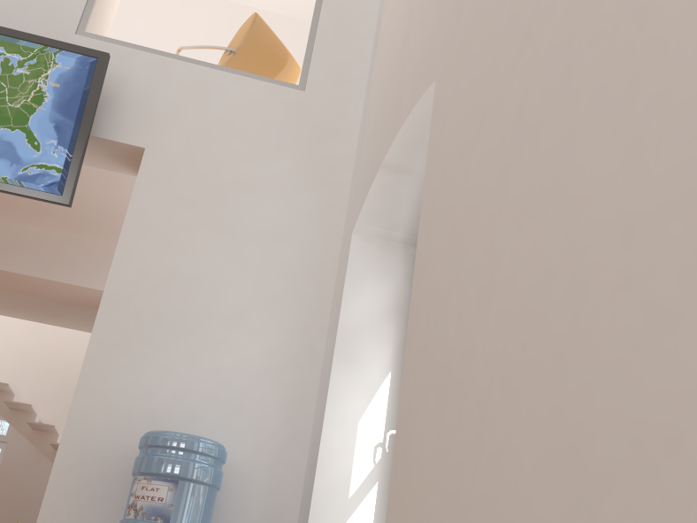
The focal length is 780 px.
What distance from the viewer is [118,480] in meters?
3.51

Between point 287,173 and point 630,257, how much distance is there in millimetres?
3282

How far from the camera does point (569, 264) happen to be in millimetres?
1323

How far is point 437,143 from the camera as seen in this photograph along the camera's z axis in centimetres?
248

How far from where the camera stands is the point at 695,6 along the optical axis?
1095mm

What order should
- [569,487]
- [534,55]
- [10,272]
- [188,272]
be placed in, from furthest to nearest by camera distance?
[10,272] → [188,272] → [534,55] → [569,487]

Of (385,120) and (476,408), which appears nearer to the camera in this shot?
(476,408)

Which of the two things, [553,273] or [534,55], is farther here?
[534,55]

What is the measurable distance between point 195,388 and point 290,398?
1.50ft

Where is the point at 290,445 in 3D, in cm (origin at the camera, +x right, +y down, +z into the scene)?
(-28, 87, 374)

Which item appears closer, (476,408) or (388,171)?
(476,408)

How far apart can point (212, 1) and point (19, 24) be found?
1.09 m

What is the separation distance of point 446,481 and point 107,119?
3142mm

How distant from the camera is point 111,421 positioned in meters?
3.60

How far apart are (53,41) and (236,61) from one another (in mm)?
1013

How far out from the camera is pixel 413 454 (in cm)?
199

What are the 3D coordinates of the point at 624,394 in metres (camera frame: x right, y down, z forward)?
(0.37, 0.18, 1.06)

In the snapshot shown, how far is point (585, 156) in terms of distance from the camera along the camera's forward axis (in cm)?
135

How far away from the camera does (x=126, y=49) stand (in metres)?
4.36

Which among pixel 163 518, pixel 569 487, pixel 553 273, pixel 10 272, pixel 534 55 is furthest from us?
pixel 10 272

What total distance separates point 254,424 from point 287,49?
222 cm

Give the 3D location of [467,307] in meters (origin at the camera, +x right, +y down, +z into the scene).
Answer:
(0.28, 0.11, 1.82)

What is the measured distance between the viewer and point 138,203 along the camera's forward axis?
4031 mm
